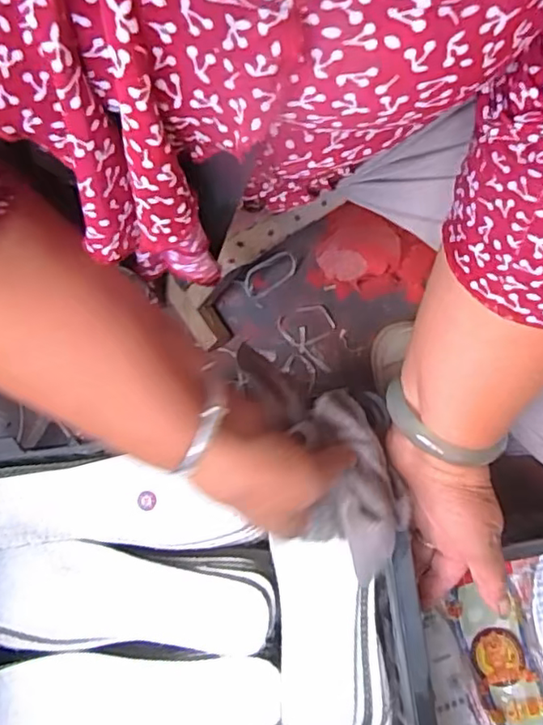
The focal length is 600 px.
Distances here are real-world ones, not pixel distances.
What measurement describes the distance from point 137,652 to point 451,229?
381 millimetres

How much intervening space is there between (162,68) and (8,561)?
390mm

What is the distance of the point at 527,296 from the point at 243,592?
0.30m

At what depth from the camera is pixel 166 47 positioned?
179mm

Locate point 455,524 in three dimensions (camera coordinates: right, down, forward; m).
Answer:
(0.111, 0.098, 0.361)

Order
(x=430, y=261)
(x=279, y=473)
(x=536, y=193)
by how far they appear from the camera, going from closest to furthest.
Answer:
(x=536, y=193), (x=279, y=473), (x=430, y=261)

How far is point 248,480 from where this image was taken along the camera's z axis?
30.5 cm

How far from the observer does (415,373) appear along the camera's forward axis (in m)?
0.35

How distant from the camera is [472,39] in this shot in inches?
7.09

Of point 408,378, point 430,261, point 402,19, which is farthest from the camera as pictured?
point 430,261

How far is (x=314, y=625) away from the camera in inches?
17.15

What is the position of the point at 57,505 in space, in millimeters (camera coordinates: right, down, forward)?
(-162, 108, 448)

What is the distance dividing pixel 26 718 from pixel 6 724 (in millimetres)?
14

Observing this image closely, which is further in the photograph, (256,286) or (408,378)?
(256,286)

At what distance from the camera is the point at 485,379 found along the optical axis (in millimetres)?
310

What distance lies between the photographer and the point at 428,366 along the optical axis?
1.096 feet

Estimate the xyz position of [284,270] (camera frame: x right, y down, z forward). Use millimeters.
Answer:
(15, -110, 721)

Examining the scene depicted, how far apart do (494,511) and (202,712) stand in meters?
0.26

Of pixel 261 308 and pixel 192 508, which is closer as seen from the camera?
pixel 192 508

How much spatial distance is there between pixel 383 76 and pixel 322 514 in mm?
243

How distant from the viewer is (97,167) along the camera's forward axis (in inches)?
8.41

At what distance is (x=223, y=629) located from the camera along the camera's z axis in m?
0.44
